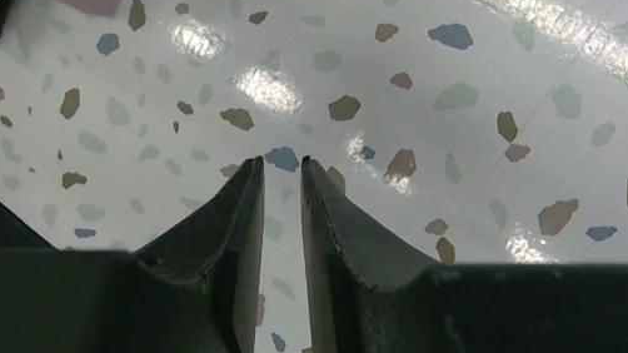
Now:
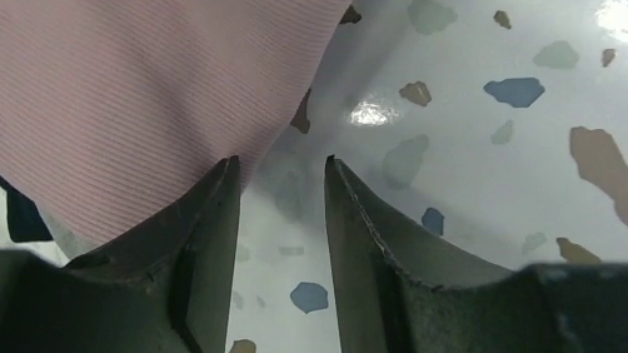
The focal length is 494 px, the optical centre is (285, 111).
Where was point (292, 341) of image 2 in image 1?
[100, 78]
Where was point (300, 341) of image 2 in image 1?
[106, 76]
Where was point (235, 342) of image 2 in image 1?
[66, 93]
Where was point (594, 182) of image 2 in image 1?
out of view
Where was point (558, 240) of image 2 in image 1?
out of view
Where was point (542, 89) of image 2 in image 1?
out of view
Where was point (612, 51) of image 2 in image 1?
out of view
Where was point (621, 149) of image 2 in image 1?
out of view
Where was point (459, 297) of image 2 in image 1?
on the gripper
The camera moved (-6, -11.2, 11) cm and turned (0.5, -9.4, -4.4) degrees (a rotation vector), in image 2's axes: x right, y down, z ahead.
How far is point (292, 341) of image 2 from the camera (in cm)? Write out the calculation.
Match in image 1: (100, 78)
Lens distortion: small
With the camera's turn undone = (100, 78) rotated by (-0.5, 9.4, 4.4) degrees = (191, 73)
Parallax in y = 73 - 341 = -268 px
Pixels from centre = 73 - 111 = -38 px
Depth = (focal length × move down - pixels from centre × move ahead) / parallax = (494 × (-11.2) - (-38) × 11) / (-268) = (-5532.8 - (-418)) / (-268) = -5114.8 / (-268) = 19.1 cm
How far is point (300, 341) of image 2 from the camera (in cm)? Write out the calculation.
Match in image 1: (106, 76)
Lens distortion: small
With the camera's turn undone = (106, 76) rotated by (-0.5, 9.4, 4.4) degrees = (196, 72)
Parallax in y = 72 - 341 = -269 px
Pixels from centre = 72 - 111 = -39 px
Depth = (focal length × move down - pixels from centre × move ahead) / parallax = (494 × (-11.2) - (-39) × 11) / (-269) = (-5532.8 - (-429)) / (-269) = -5103.8 / (-269) = 19.0 cm
